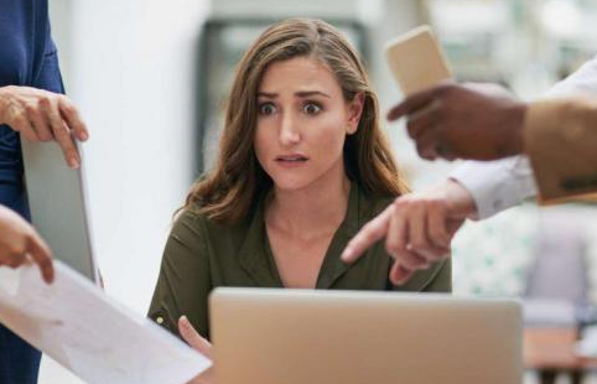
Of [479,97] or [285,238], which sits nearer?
[479,97]

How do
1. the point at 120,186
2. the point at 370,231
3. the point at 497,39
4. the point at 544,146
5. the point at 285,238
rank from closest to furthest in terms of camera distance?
the point at 544,146, the point at 370,231, the point at 285,238, the point at 120,186, the point at 497,39

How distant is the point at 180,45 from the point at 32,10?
474 centimetres

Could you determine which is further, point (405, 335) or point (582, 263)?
point (582, 263)

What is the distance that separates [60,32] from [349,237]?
620 centimetres

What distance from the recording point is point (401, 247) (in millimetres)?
1623

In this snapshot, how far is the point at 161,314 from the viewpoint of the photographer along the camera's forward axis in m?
2.18

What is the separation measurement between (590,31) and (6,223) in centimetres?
790

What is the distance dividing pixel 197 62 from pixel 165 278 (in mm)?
5390

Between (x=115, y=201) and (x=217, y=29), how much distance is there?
2.01 m

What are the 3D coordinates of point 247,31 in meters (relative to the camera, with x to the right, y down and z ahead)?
(-0.34, -1.07, 7.94)

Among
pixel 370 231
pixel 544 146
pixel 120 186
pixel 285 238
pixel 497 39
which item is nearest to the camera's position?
pixel 544 146

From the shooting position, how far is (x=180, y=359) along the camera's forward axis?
1419 millimetres

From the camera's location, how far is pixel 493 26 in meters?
8.81

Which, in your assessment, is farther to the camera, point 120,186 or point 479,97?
point 120,186

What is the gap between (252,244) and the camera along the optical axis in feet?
7.37

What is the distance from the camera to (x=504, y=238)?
685cm

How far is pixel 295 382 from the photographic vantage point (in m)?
1.39

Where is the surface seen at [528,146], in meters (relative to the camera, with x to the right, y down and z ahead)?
(0.26, -0.05, 1.34)

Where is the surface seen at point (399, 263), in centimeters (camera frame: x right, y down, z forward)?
(14, 10, 166)

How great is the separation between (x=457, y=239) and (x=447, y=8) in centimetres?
277

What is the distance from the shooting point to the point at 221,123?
2.49 meters

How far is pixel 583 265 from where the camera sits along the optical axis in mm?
6925
